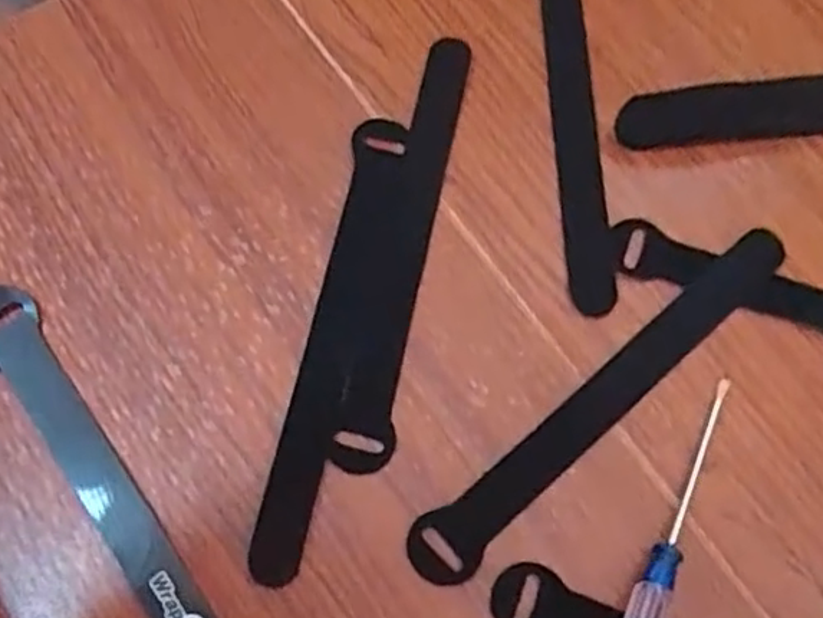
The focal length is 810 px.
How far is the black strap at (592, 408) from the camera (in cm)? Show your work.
Opposite edges: (417, 574), (763, 231)
Actual size: about 19.0 cm
Size in the image = sqrt((763 - 417)^2 + (574 - 231)^2) = 487 px
Depth = focal length * actual size / size in the image = 810 * 19.0 / 487 = 31.6 cm
